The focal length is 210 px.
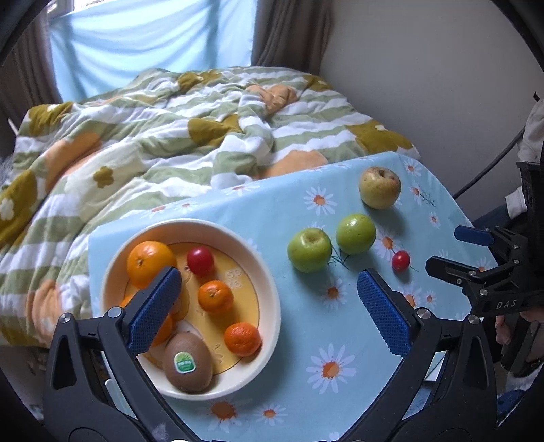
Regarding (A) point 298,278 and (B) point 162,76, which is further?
(B) point 162,76

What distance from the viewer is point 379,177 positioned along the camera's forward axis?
285 millimetres

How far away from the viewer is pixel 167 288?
0.091 metres

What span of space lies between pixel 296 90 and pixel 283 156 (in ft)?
1.505

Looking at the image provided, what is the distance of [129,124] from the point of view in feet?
1.915

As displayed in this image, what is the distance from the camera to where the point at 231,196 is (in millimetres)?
300

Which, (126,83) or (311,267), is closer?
(311,267)

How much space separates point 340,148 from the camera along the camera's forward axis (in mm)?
614

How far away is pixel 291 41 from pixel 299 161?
1042 mm

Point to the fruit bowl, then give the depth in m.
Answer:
(268, 306), 0.199 m

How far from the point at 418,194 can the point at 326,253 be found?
302mm

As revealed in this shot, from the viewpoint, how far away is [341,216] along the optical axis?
0.306m

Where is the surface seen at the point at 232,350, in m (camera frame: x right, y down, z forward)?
(-0.036, 0.135, 0.164)

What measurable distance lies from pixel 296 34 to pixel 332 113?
746mm

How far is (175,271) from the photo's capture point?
10.2 centimetres

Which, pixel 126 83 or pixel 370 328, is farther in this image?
pixel 126 83

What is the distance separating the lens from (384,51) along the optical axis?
0.704 m

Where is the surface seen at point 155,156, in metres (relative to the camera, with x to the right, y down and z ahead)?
(-0.343, -0.151, 0.546)
